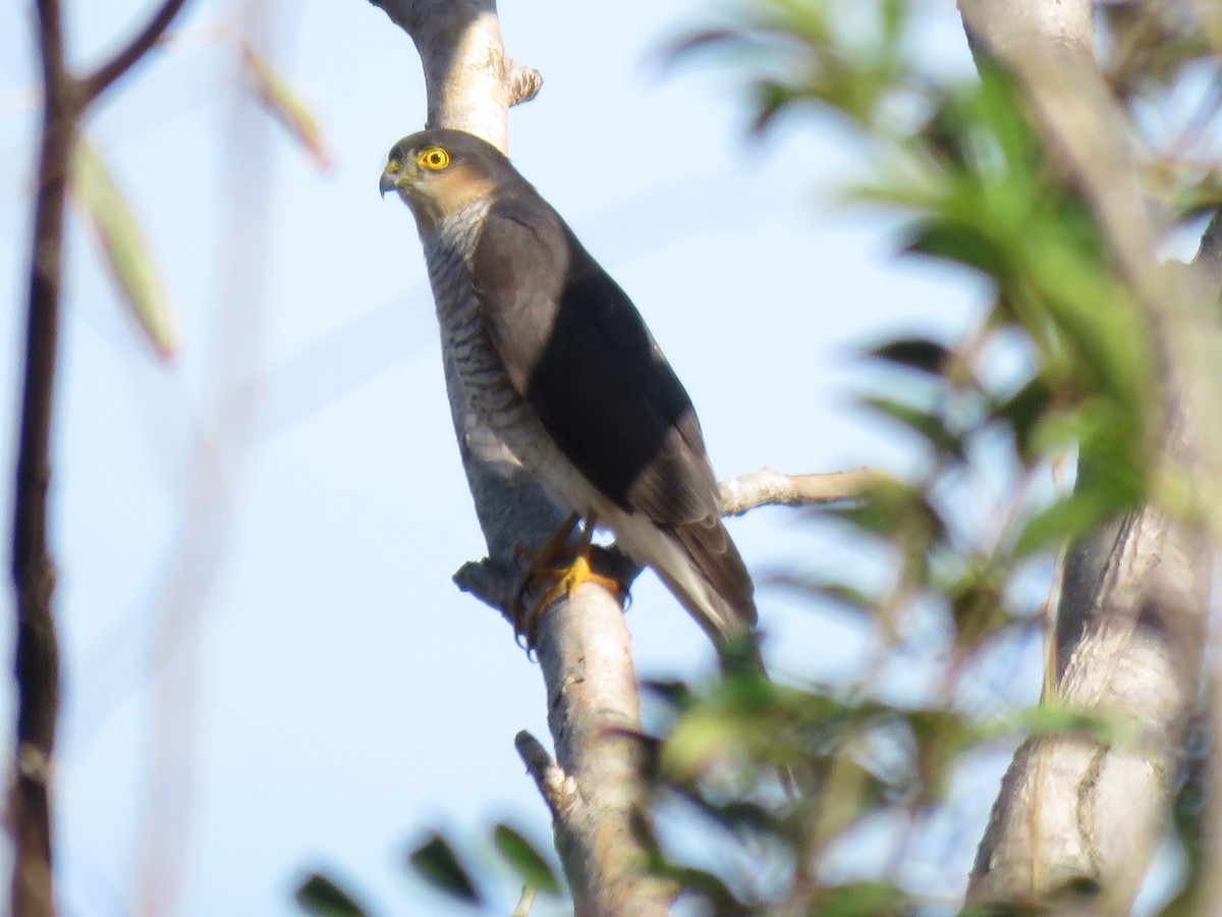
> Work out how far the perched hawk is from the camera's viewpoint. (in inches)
39.7 in
